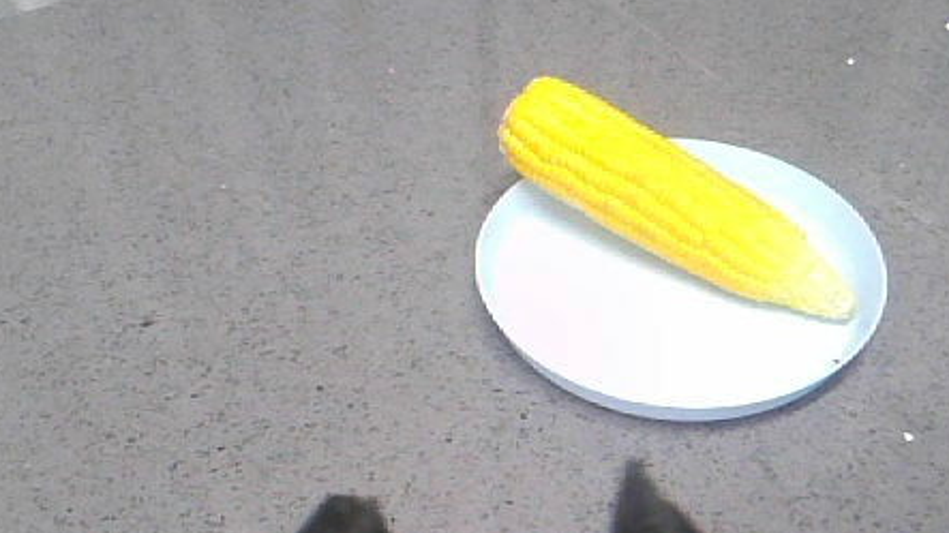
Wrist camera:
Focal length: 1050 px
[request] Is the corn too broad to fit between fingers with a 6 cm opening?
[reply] No.
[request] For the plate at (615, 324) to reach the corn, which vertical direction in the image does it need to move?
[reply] Up.
